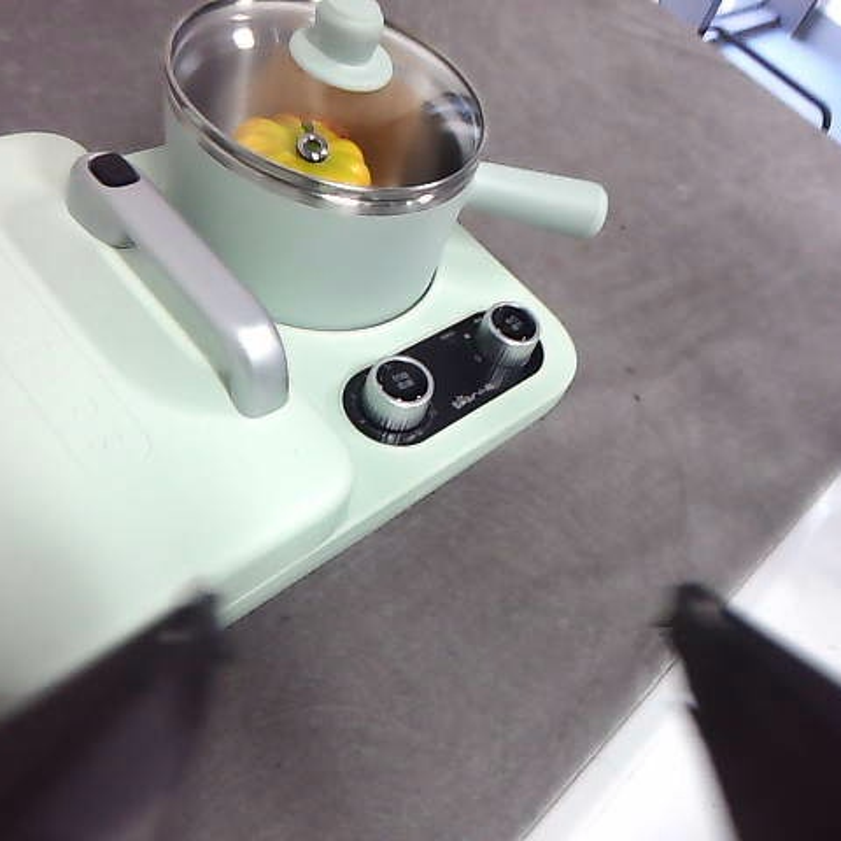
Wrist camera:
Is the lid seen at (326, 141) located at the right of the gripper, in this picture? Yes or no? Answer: No.
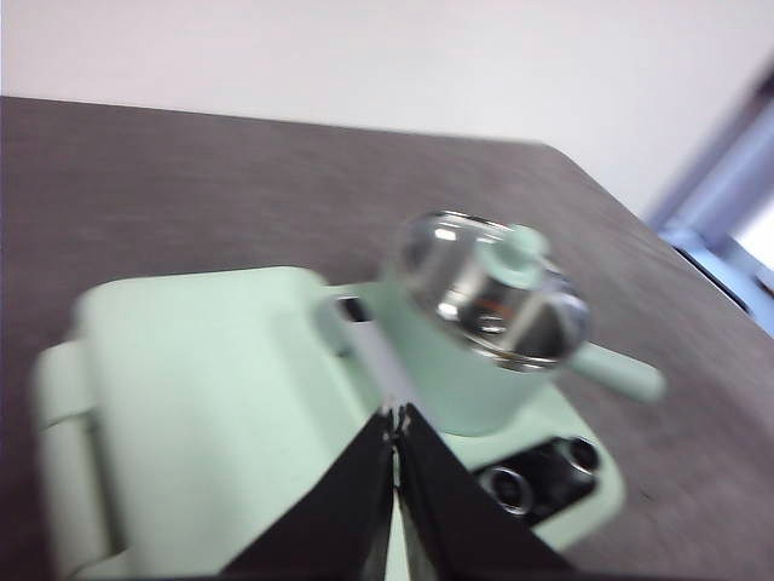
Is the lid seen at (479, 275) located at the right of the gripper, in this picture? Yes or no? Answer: Yes.
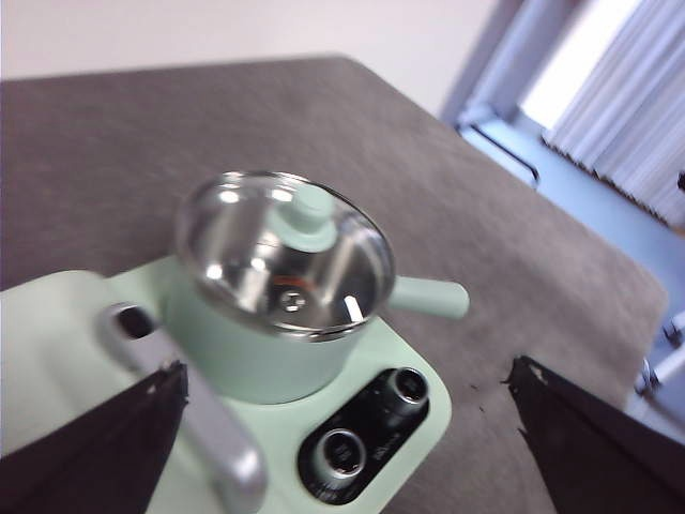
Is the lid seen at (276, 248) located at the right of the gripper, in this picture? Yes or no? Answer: No.
